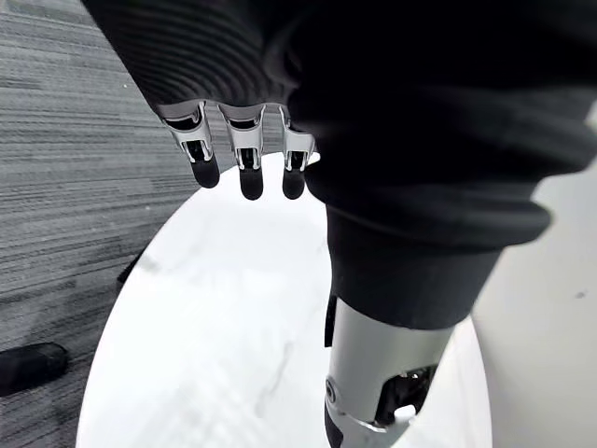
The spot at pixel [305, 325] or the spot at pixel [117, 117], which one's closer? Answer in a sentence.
Measured from the camera, the closer of the spot at pixel [117, 117] and the spot at pixel [305, 325] is the spot at pixel [305, 325].
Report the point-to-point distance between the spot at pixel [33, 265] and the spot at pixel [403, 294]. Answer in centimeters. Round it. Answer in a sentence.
The spot at pixel [403, 294] lies at a distance from the spot at pixel [33, 265] of about 71 centimetres.
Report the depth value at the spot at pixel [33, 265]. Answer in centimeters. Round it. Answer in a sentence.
From the lens, the spot at pixel [33, 265] is about 53 centimetres away.
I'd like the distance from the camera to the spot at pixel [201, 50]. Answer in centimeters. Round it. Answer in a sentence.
The camera's distance to the spot at pixel [201, 50] comes out to 7 centimetres.
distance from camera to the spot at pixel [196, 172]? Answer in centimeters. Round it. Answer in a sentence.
In camera coordinates, the spot at pixel [196, 172] has a depth of 17 centimetres.
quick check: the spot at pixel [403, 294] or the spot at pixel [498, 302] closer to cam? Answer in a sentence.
Of the spot at pixel [403, 294] and the spot at pixel [498, 302], the shallower in depth is the spot at pixel [403, 294].
